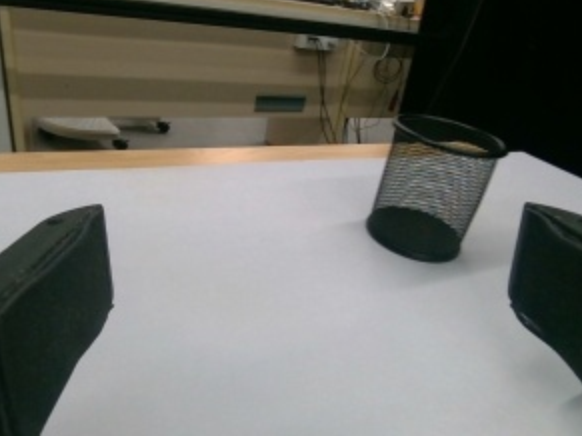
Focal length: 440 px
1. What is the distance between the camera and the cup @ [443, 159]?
about 31.5 cm
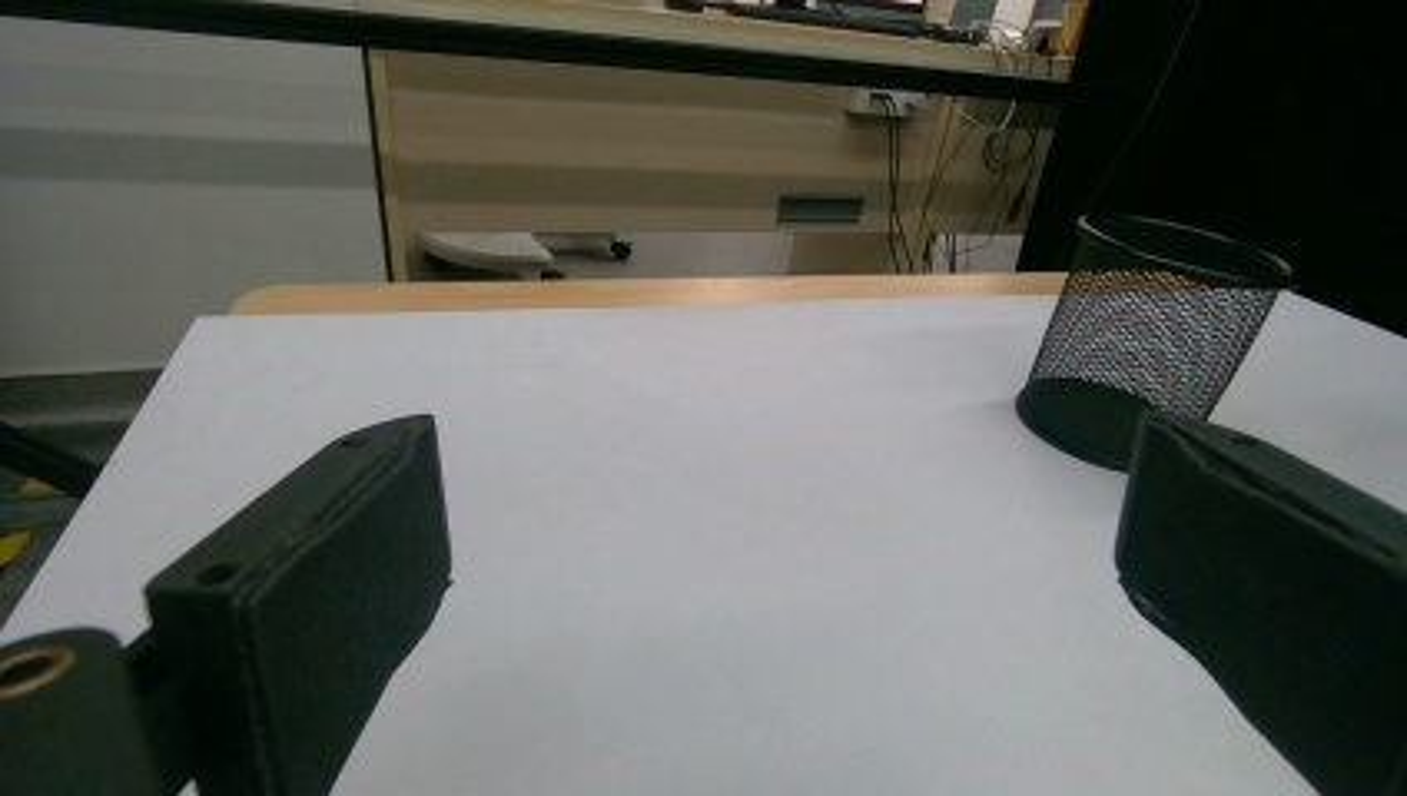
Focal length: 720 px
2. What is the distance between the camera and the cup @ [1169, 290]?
about 29.4 cm
